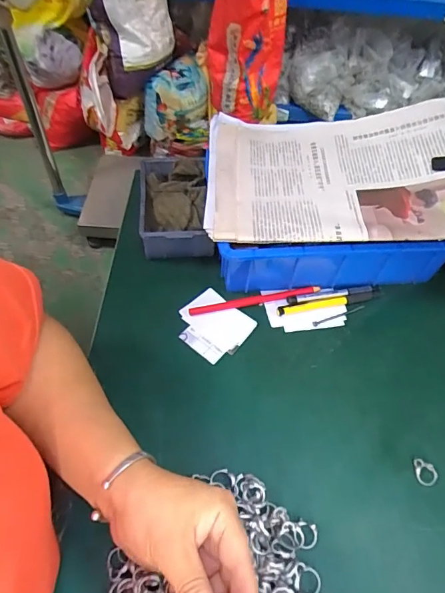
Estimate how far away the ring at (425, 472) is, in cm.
40.0
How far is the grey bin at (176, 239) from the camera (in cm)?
55.1
